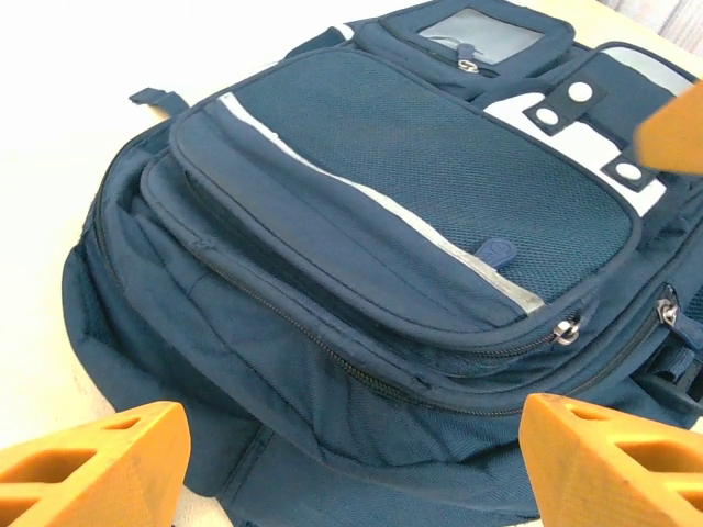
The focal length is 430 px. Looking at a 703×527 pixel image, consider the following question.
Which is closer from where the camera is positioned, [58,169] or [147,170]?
[147,170]

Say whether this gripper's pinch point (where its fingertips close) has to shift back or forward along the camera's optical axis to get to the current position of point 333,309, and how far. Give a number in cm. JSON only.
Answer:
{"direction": "forward", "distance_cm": 8.6}

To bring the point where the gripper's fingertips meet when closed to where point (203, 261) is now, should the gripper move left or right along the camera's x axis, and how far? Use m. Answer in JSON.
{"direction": "left", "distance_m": 0.068}

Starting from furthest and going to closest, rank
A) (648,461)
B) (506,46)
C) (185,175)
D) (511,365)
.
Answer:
(506,46)
(185,175)
(511,365)
(648,461)

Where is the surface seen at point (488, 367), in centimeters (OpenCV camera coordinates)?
(5.4, 4.1, 16.3)

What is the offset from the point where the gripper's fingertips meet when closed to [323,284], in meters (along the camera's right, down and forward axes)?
(-0.011, -0.024, 0.084)

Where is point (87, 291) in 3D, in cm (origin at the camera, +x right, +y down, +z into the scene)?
(-14.7, 1.7, 24.0)

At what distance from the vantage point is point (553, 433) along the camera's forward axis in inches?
3.17

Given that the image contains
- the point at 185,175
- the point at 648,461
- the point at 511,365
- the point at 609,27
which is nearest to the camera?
the point at 648,461

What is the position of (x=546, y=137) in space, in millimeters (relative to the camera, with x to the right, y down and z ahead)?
(121, -74, 257)

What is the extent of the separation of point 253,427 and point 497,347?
0.125 m

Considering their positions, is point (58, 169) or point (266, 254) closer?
point (266, 254)

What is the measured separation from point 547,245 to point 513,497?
105 mm

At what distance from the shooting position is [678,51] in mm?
490

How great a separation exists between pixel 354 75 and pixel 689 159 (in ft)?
0.664

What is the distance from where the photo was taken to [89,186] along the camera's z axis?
13.43 inches

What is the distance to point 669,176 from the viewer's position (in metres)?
0.240

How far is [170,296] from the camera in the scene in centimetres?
20.0

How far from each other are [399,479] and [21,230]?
0.319 metres

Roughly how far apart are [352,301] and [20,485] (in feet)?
0.400

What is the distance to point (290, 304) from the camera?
0.179m

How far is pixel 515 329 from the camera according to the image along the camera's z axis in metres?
0.161

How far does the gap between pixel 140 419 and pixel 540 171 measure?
208 mm

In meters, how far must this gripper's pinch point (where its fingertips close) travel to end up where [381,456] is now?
0.092

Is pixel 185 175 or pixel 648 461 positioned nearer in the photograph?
pixel 648 461

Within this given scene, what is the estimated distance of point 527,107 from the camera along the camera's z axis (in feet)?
0.890

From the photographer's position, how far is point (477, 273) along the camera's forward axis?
175mm
